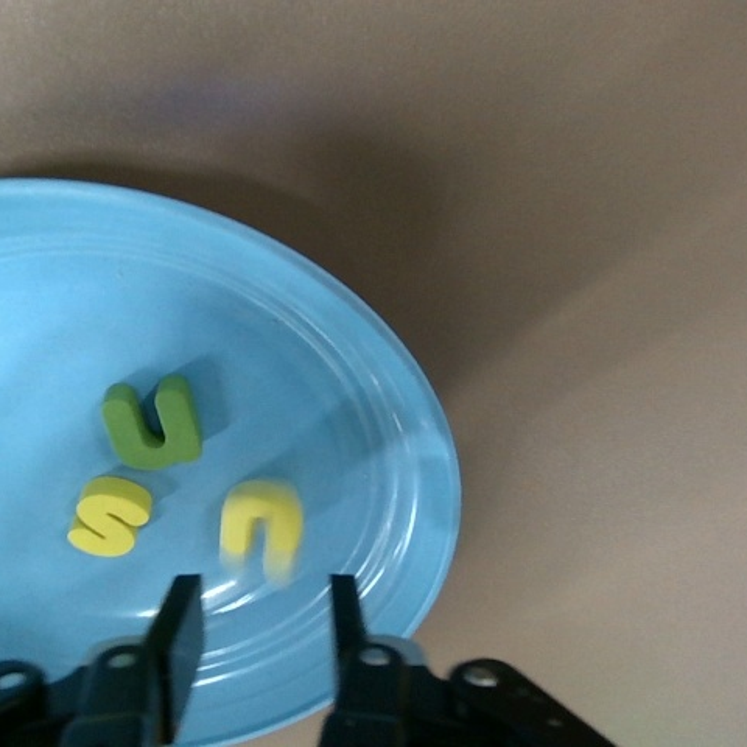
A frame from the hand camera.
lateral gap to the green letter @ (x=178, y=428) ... Left by 2.2 cm.
